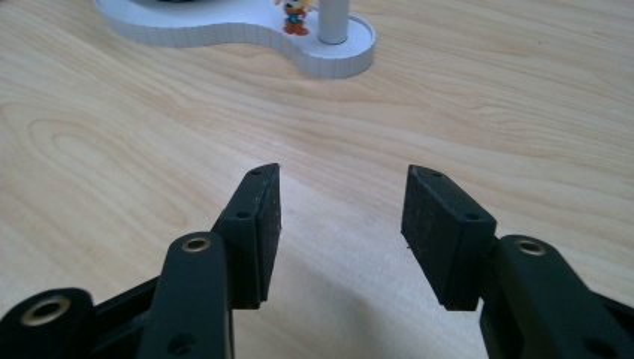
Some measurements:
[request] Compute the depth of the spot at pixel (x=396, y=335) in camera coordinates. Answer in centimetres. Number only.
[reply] 12.3
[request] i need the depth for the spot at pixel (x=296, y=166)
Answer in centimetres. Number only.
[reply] 17.1
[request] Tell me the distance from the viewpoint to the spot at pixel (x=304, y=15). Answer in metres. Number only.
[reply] 0.222
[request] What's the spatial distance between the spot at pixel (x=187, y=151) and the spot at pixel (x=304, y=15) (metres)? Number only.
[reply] 0.124
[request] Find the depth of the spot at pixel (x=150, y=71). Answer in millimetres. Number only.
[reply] 219
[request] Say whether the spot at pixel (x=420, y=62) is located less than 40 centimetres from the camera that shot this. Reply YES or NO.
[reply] YES
